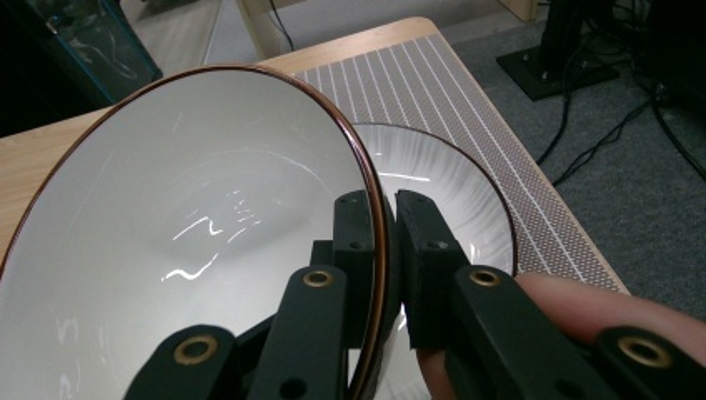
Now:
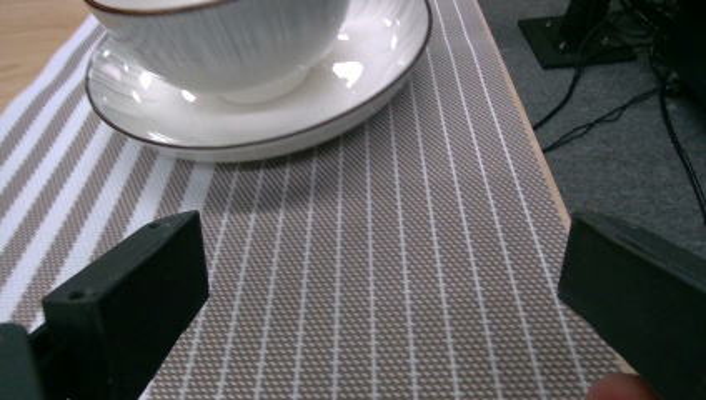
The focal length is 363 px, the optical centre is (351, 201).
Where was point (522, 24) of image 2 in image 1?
[500, 60]
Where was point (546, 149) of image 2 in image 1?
[557, 181]
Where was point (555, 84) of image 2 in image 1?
[547, 113]
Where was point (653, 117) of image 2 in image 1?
[653, 130]
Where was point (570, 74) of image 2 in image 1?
[559, 101]
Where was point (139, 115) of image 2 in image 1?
hidden
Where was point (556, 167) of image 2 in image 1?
[573, 198]
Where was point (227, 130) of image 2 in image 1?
hidden
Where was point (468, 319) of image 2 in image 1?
out of view
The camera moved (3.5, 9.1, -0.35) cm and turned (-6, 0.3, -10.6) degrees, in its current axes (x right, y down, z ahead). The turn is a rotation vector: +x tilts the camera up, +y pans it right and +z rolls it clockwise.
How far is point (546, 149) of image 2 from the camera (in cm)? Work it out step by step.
In image 1: (557, 181)
Lens distortion: small
Without the rotation = (557, 181) rotated by (6, -0.3, 10.6) degrees = (559, 181)
Disparity in y = 181 − 149 = 32 px
Pixels from centre = 181 − 201 = -20 px
Depth = (focal length × move down − pixels from centre × move ahead) ÷ disparity = (363 × 9.1 − (-20) × (-0.35)) ÷ 32 = (3303.3 − 7) ÷ 32 = 3296.3 ÷ 32 = 103.0 cm
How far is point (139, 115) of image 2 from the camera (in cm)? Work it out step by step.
In image 1: hidden, so can't triangulate
Estimated depth ≈ 18.7 cm
